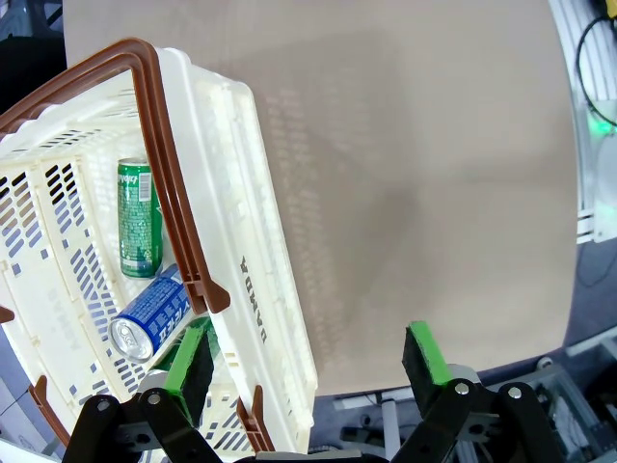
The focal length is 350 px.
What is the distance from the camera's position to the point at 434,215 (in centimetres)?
35.5

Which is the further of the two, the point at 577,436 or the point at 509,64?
the point at 577,436

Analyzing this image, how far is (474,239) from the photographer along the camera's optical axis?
14.08 inches

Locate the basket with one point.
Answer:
(261, 290)

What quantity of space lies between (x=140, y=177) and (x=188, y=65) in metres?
0.182

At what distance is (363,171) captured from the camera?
35.0 cm

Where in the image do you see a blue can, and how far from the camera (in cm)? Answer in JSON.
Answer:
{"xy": [149, 316], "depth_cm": 29.8}

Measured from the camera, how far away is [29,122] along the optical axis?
0.551ft

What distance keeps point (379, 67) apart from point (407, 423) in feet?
5.345

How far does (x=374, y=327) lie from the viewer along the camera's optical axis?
0.402 metres

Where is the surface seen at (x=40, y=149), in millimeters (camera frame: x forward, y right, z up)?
(267, -263, 88)

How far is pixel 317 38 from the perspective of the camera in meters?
0.314

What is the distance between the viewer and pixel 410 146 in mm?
337

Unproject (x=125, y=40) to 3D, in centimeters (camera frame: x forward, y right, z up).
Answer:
(14.3, -9.3, 10.2)

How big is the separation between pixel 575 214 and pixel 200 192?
0.410 m

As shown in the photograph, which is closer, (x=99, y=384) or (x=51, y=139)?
(x=51, y=139)

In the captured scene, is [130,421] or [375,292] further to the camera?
[375,292]

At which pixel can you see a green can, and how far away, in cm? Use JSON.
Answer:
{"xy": [140, 217], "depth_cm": 34.3}

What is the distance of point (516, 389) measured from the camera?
0.281 ft

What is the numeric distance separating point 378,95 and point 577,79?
376 mm
